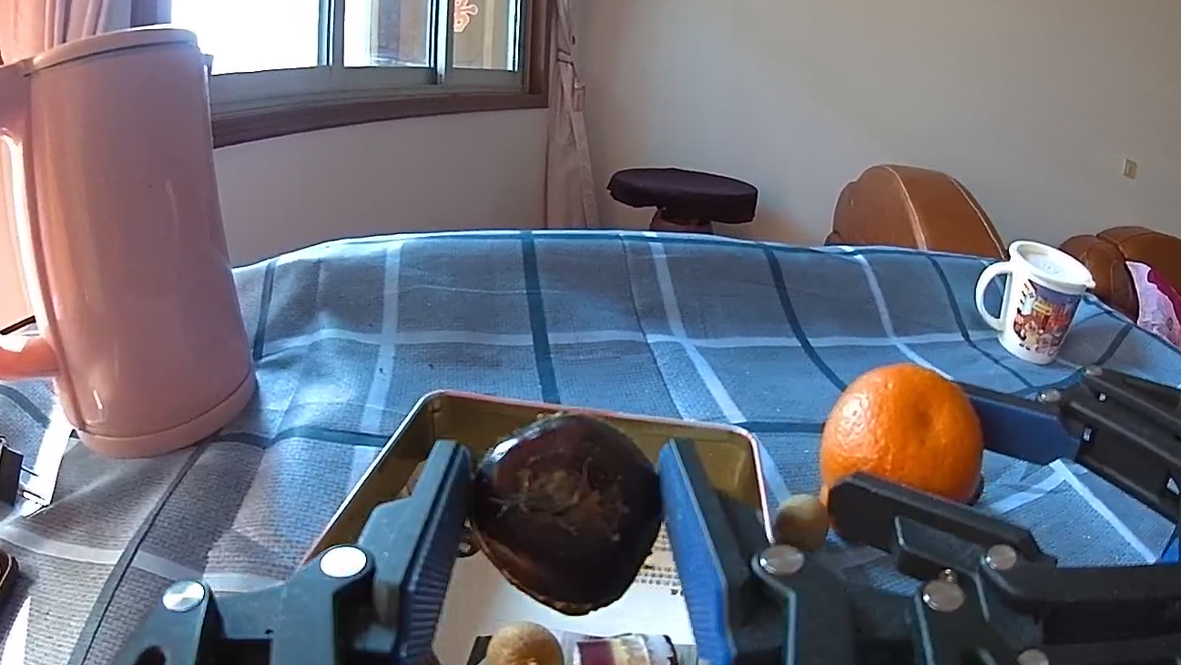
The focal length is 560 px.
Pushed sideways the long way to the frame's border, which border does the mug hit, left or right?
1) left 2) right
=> 1) left
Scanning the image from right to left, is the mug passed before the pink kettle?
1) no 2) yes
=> 2) yes
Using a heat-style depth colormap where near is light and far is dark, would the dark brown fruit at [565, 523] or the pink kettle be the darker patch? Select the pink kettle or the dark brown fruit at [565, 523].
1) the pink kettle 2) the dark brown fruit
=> 1) the pink kettle
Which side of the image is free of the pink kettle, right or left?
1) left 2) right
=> 2) right
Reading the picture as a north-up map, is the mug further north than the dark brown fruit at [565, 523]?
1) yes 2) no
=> 1) yes
